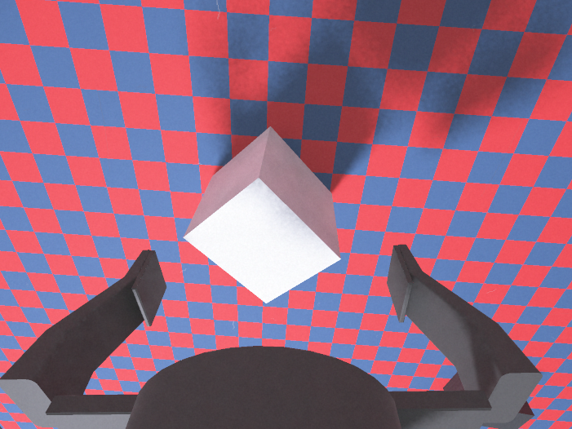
For the block seen at (267,219) versus the surface at (424,126), closer to the camera is the block seen at (267,219).
The distance from the camera to the surface at (325,322) is 28 centimeters.
Between the surface at (89,151) and the surface at (66,302), the more distant from the lens is the surface at (66,302).
Measured from the camera, the farther of the surface at (534,46) and the surface at (451,273) is the surface at (451,273).
The image puts the surface at (261,343) at a depth of 30 centimeters.
